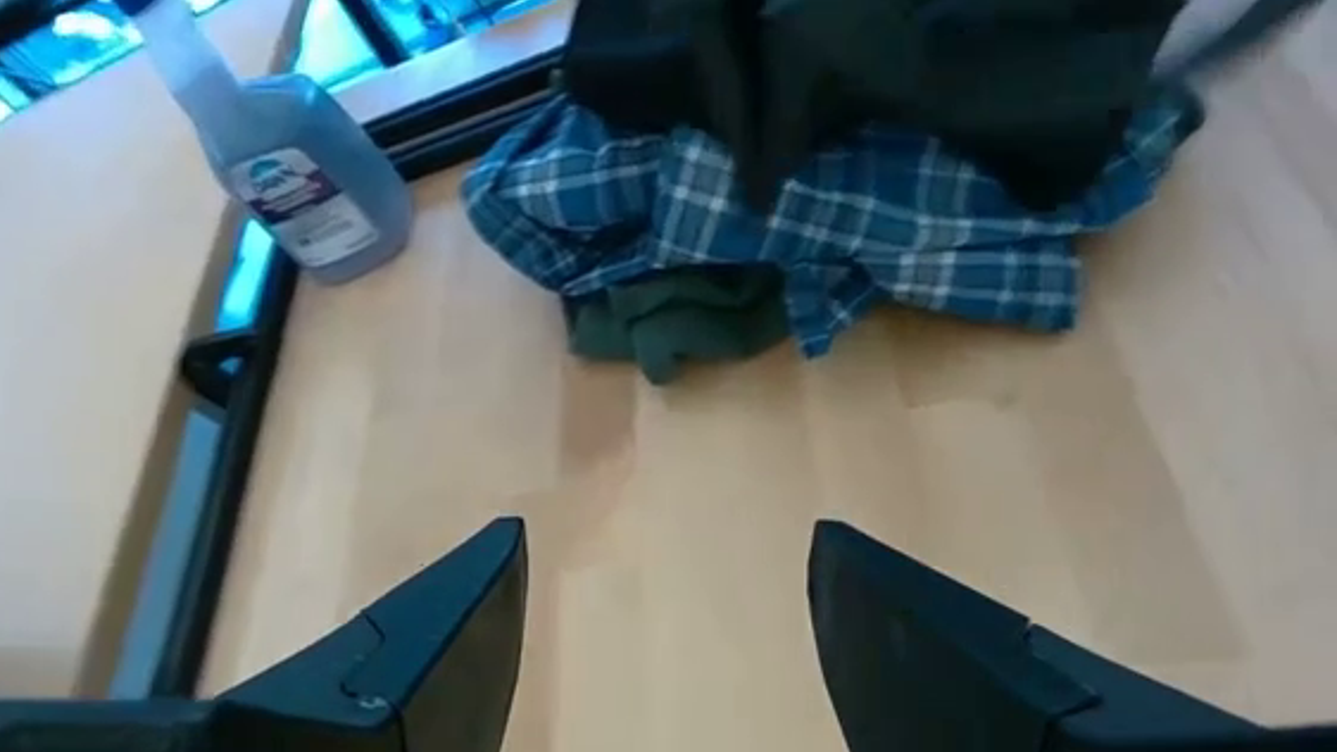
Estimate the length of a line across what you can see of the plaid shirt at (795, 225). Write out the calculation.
Actual size ≈ 30.7 cm
Edges: (477, 228), (1110, 223)
Size in pixels = √((1110 - 477)² + (228 - 223)²) = 633 px
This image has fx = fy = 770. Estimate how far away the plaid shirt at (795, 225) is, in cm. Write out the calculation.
Depth = focal length · actual size / size in pixels = 770 · 30.7 / 633 = 37.3 cm
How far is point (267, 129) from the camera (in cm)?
49.4
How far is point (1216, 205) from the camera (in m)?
0.361
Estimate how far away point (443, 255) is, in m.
0.572
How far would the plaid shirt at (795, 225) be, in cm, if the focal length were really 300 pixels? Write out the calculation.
Depth = focal length · actual size / size in pixels = 300 · 30.7 / 633 = 14.5 cm
